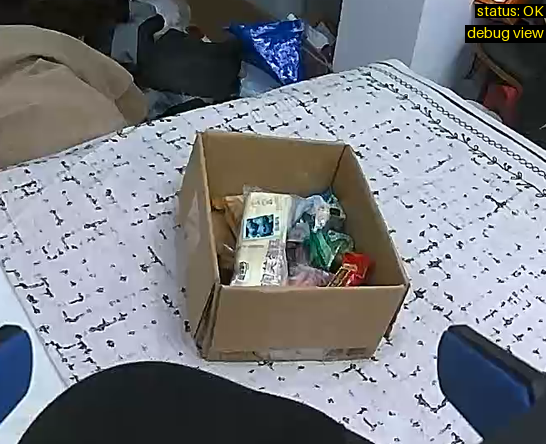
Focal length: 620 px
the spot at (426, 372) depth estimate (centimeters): 53.5
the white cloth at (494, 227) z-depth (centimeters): 69.0
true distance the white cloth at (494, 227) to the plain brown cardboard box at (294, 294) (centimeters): 33.4
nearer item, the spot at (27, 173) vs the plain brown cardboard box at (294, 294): plain brown cardboard box at (294, 294)
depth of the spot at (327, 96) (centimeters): 85.9
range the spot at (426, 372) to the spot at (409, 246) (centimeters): 16.2
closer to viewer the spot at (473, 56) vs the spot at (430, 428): spot at (430, 428)
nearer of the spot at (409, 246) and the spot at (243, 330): spot at (243, 330)
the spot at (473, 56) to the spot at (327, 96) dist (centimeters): 71.3
